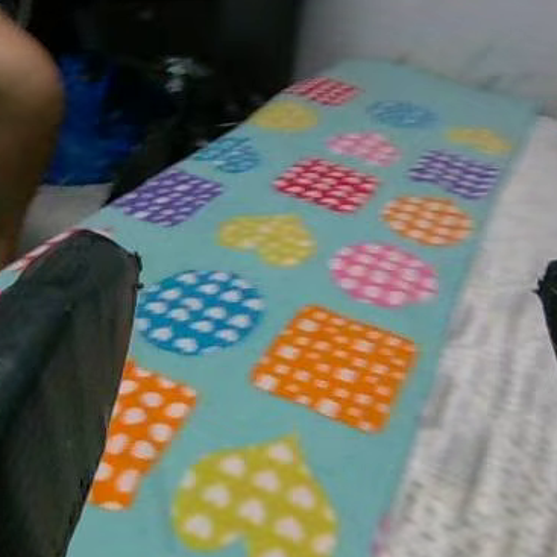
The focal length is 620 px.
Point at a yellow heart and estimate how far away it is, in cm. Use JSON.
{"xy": [257, 492], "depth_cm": 48.2}
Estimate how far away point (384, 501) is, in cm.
48.9
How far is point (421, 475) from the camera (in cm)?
51.8
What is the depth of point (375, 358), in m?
0.62
